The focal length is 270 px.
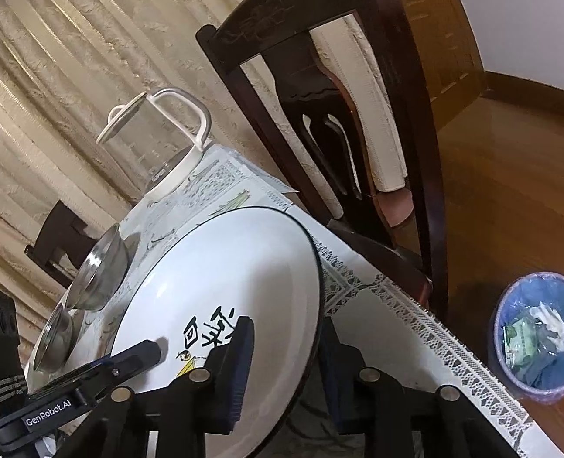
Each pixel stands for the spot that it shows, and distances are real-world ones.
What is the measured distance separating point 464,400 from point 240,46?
0.51m

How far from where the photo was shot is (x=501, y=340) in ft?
1.41

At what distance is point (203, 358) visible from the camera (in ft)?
0.50

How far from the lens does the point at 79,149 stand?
615mm

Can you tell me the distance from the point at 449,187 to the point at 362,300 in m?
1.12

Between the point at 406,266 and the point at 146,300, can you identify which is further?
the point at 406,266

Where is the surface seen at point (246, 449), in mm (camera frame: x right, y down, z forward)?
(-13, 77, 71)

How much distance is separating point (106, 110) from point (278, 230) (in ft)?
2.77

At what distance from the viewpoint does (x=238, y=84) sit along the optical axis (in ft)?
1.58

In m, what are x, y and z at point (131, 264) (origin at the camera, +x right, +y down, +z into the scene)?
(-0.228, 0.049, 0.360)

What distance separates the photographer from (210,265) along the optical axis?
0.633 ft

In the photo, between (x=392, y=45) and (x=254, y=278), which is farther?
(x=392, y=45)

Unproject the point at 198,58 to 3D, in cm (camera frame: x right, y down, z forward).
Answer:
(-26.8, -55.9, 71.4)

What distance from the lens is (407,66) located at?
0.699 ft

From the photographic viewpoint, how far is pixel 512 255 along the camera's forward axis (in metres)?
0.65

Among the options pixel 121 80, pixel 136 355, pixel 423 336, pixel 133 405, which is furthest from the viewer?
pixel 121 80

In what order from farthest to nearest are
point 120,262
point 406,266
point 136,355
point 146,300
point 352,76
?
point 352,76, point 406,266, point 120,262, point 146,300, point 136,355

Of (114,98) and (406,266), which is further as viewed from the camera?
(114,98)

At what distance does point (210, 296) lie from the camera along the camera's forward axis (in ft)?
0.60

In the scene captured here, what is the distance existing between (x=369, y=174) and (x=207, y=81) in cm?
64.6

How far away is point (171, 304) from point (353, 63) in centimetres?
97.9

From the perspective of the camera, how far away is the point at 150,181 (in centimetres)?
52.3

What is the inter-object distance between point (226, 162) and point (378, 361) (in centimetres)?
34.6
